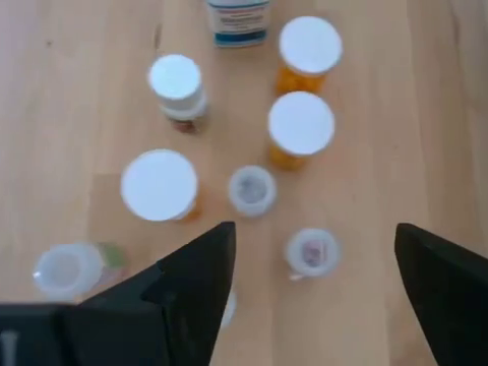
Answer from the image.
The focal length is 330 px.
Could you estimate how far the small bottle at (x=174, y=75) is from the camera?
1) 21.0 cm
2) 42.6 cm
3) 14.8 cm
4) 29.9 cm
1
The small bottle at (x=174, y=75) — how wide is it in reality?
3.0 cm
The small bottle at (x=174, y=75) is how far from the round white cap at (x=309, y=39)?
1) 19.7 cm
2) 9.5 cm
2
